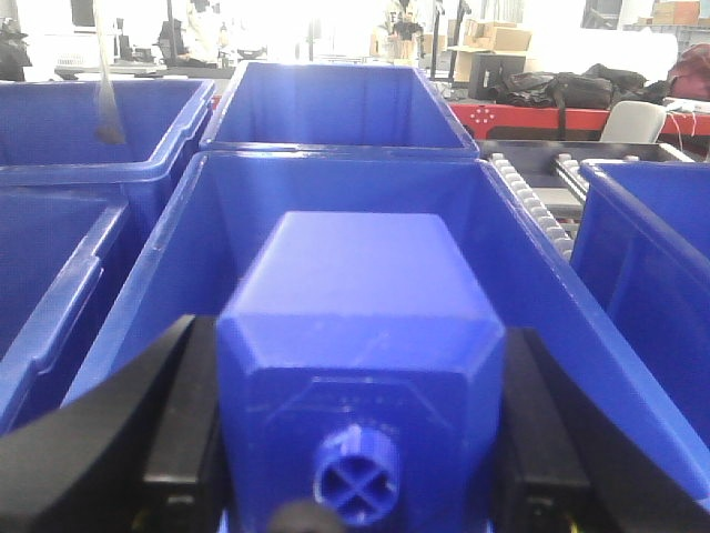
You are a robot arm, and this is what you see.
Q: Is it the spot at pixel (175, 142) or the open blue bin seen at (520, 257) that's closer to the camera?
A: The open blue bin seen at (520, 257), I think.
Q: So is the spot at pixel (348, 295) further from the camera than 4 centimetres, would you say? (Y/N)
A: Y.
